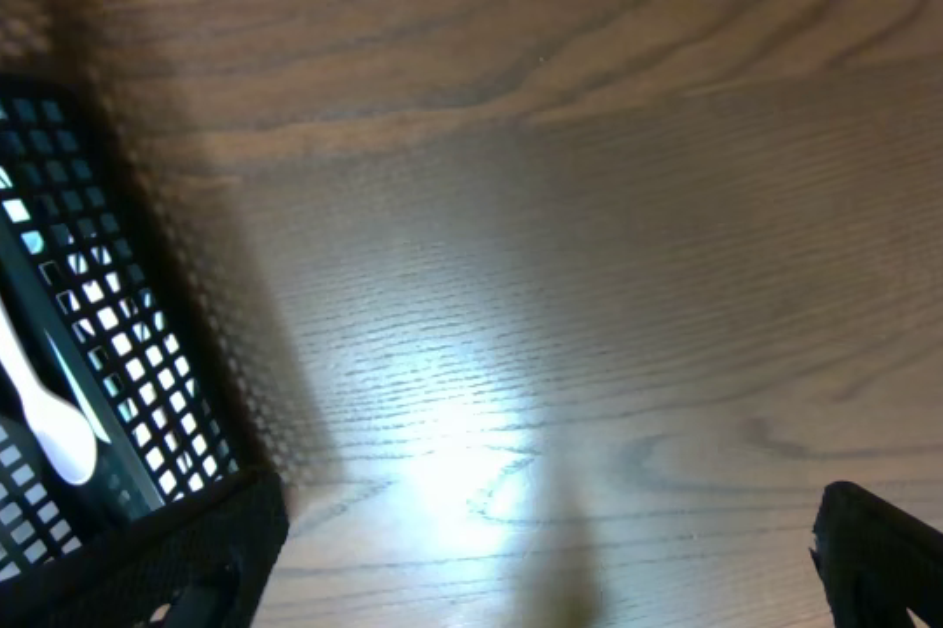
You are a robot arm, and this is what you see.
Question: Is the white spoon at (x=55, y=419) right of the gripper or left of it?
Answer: Left, that's it.

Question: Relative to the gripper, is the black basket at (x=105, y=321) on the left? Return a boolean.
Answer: True

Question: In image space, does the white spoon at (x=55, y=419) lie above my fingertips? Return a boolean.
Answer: True.

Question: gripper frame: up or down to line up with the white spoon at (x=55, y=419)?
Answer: In the gripper frame, the vertical direction toward the white spoon at (x=55, y=419) is down.

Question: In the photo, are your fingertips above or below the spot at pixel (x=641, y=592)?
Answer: The fingertips appear above the spot at pixel (x=641, y=592) in the photo.

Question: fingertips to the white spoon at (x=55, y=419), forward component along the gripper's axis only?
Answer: Approx. 17.0 centimeters.

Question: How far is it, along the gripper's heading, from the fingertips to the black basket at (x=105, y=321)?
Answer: That'd be 13.7 centimeters.

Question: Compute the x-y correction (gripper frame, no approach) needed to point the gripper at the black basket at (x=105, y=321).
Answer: Move the gripper 18.3 centimeters left and 2.9 centimeters down.

